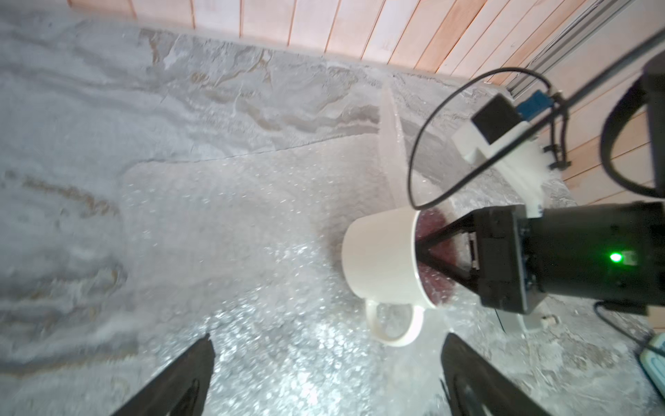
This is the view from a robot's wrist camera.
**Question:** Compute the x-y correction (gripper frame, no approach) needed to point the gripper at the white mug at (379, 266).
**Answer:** Right: 4.4 centimeters; down: 3.8 centimeters.

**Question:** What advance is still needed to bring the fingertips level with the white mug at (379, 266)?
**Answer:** About 9.2 centimeters.

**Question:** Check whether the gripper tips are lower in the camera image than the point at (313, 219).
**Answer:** Yes.

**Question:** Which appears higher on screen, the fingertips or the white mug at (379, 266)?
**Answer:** The white mug at (379, 266).

